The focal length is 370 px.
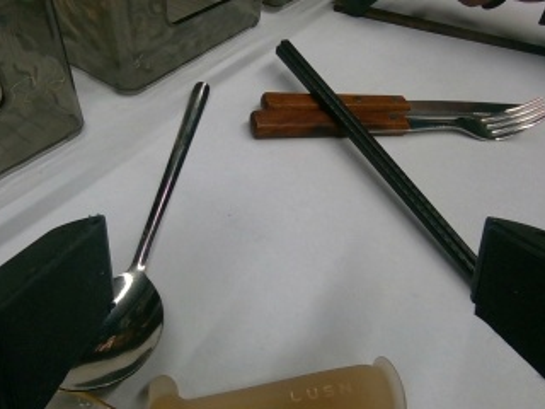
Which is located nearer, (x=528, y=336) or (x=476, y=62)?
(x=528, y=336)

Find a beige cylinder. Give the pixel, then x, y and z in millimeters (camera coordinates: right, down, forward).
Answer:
(281, 392), at (3, 58, 114)

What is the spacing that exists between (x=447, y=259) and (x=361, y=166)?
0.219 ft

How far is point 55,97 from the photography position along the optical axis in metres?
0.167

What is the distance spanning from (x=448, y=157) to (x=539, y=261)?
6.73 inches

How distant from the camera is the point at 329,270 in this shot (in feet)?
0.534

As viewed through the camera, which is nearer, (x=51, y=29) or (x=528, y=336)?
(x=528, y=336)

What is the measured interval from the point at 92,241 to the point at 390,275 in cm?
13.1

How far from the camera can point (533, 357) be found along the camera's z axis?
0.076m

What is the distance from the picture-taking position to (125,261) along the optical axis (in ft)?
0.487

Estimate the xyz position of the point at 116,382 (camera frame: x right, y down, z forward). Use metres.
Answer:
(-0.052, 0.059, 0.120)

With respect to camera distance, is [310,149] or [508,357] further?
[310,149]

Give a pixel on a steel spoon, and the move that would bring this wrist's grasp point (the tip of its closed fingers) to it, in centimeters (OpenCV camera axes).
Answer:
(154,212), offset (-5.9, -0.4, 5.3)

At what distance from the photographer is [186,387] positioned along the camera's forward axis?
0.123 m

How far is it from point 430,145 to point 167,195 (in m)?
0.163

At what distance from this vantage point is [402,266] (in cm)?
17.1

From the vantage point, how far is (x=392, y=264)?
0.559 feet

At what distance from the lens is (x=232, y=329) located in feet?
0.454

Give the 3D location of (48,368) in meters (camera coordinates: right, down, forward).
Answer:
(-0.038, 0.028, 0.062)
